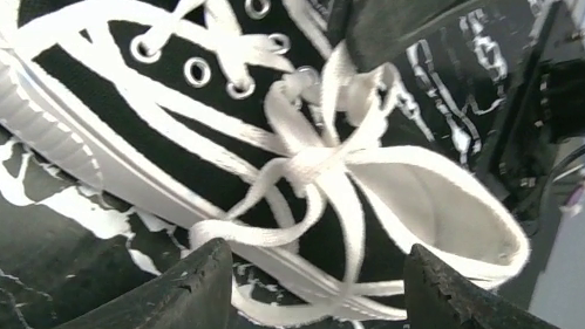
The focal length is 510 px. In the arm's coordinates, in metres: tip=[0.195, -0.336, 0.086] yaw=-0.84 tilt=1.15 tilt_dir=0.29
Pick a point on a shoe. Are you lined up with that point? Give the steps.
Shoe: pixel (110, 18)
Where the gripper would land if lowered vertically: (264, 248)
Error right in the picture ≈ -0.052 m
Error up in the picture ≈ 0.064 m
Picture right, in the arm's axes = (cos(yaw), sin(yaw)) = (cos(-0.84), sin(-0.84)) = (0.667, -0.745)
Picture up, in the arm's axes = (-sin(yaw), cos(yaw)) = (0.745, 0.667)
Move = error right · picture right + error up · picture up = -0.052 · (0.667, -0.745) + 0.064 · (0.745, 0.667) = (0.013, 0.081) m
Goal = tip + move = (0.195, -0.336) + (0.013, 0.081) = (0.208, -0.255) m
Length of the move = √(0.013² + 0.081²) = 0.082 m
Lined up (within 0.02 m)? 0.082 ≥ 0.02, so no
